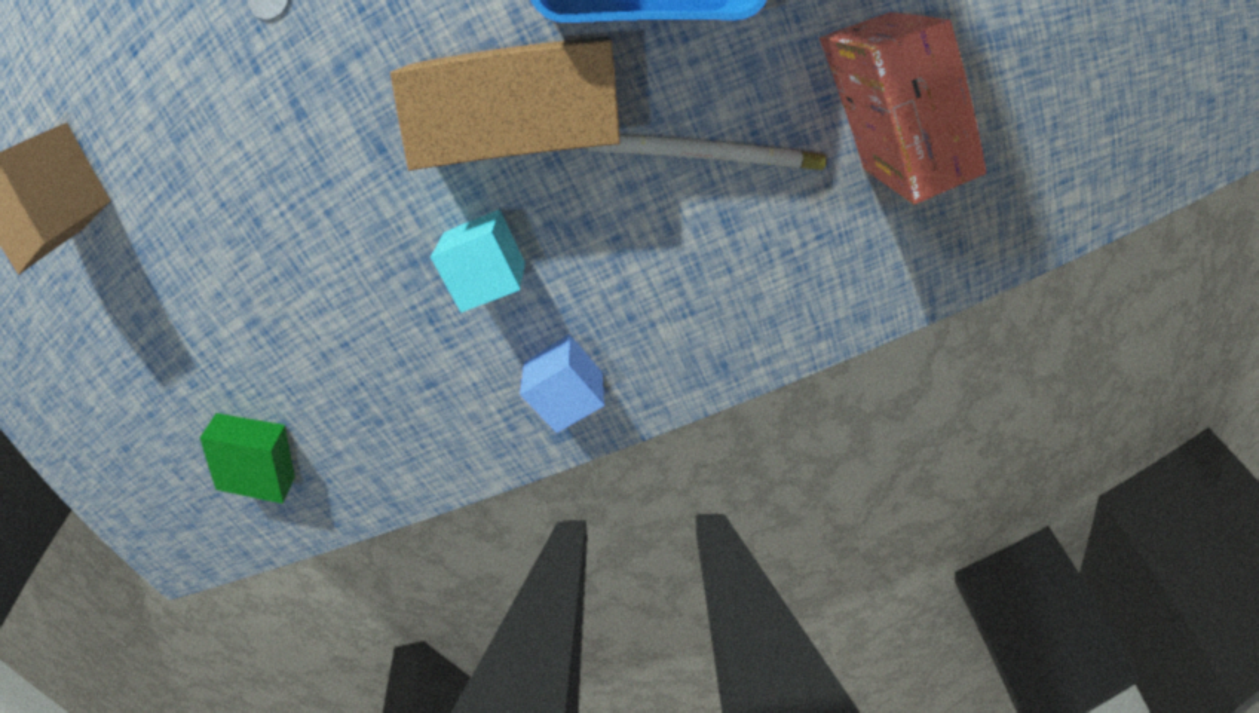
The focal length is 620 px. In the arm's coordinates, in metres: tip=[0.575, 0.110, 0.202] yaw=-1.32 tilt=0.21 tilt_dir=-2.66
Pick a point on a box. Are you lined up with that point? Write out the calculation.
Box: at (507, 103)
Going straight down, the gripper lands at: (604, 195)
Error right in the picture ≈ -0.039 m
Error up in the picture ≈ 0.058 m
Picture right, in the arm's axes = (cos(yaw), sin(yaw)) = (cos(-1.32), sin(-1.32)) = (0.248, -0.969)
Picture up, in the arm's axes = (-sin(yaw), cos(yaw)) = (0.969, 0.248)
Move = error right * picture right + error up * picture up = -0.039 * (0.248, -0.969) + 0.058 * (0.969, 0.248) = (0.047, 0.052) m
Goal = tip + move = (0.575, 0.110) + (0.047, 0.052) = (0.622, 0.162) m
Length of the move = sqrt(0.047^2 + 0.052^2) = 0.070 m
Lined up (within 0.02 m)? 0.070 >= 0.02, so no
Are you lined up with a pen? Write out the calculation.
Pen: at (714, 152)
Going straight down, the gripper lands at: (604, 195)
Error right in the picture ≈ 0.056 m
Error up in the picture ≈ 0.023 m
Picture right, in the arm's axes = (cos(yaw), sin(yaw)) = (cos(-1.32), sin(-1.32)) = (0.248, -0.969)
Picture up, in the arm's axes = (-sin(yaw), cos(yaw)) = (0.969, 0.248)
Move = error right * picture right + error up * picture up = 0.056 * (0.248, -0.969) + 0.023 * (0.969, 0.248) = (0.036, -0.049) m
Goal = tip + move = (0.575, 0.110) + (0.036, -0.049) = (0.611, 0.061) m
Length of the move = sqrt(0.036^2 + (-0.049)^2) = 0.061 m
Lined up (within 0.02 m)? 0.061 >= 0.02, so no
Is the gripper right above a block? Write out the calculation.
Block: at (480, 260)
Going straight down, the gripper lands at: (604, 195)
Error right in the picture ≈ -0.061 m
Error up in the picture ≈ -0.016 m
Picture right, in the arm's axes = (cos(yaw), sin(yaw)) = (cos(-1.32), sin(-1.32)) = (0.248, -0.969)
Picture up, in the arm's axes = (-sin(yaw), cos(yaw)) = (0.969, 0.248)
Move = error right * picture right + error up * picture up = -0.061 * (0.248, -0.969) + (-0.016) * (0.969, 0.248) = (-0.031, 0.055) m
Goal = tip + move = (0.575, 0.110) + (-0.031, 0.055) = (0.544, 0.165) m
Length of the move = sqrt((-0.031)^2 + 0.055^2) = 0.063 m
Lined up (within 0.02 m)? 0.063 >= 0.02, so no
